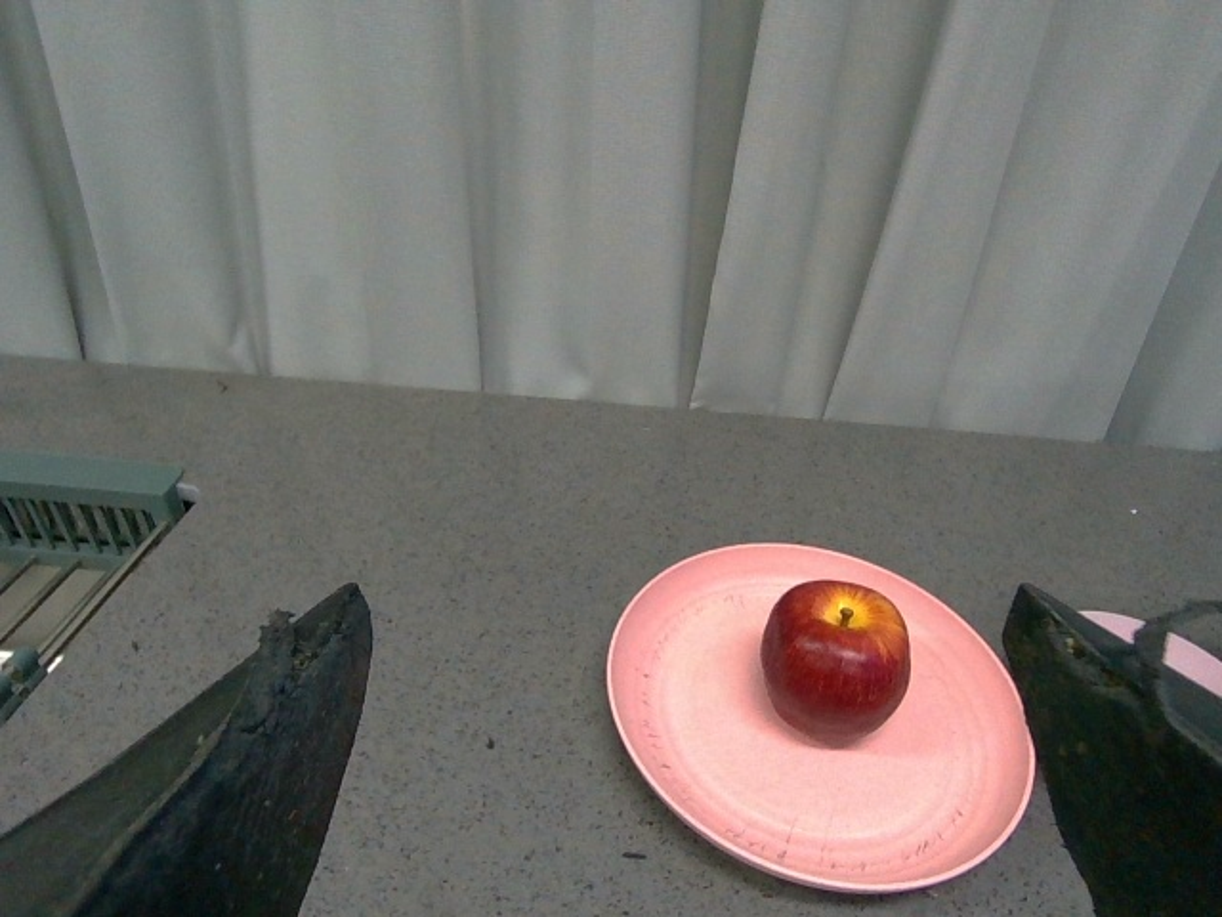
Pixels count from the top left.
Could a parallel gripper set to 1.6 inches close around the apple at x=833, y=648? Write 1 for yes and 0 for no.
0
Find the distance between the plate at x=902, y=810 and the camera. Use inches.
15.1 inches
